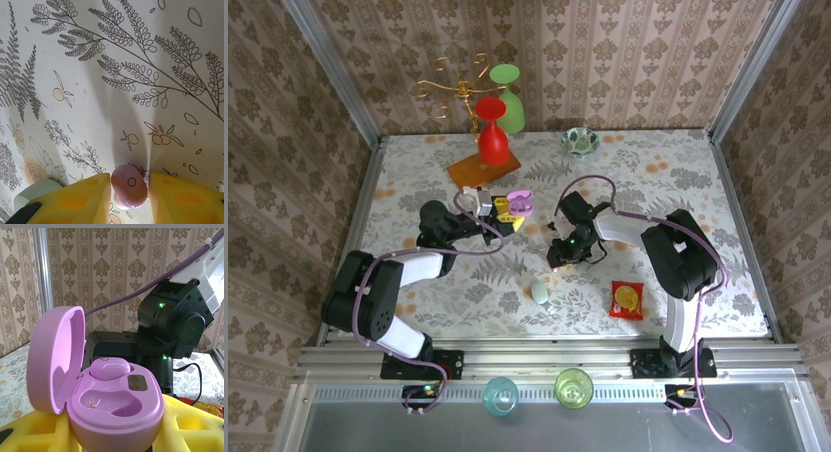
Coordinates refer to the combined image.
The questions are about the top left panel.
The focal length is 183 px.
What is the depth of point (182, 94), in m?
0.07
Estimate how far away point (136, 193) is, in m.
0.09
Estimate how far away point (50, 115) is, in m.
0.12
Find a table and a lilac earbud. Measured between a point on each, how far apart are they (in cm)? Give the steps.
Table: at (117, 70), depth ~ 8.3 cm
Lilac earbud: at (129, 184), depth ~ 8.6 cm
Gap in the image plane ~ 5.4 cm
Depth gap = 8.6 - 8.3 = 0.3 cm
Straight-line distance = sqrt(gap in the image plane**2 + depth gap**2) = sqrt(5.4**2 + 0.3**2) = 5.4 cm
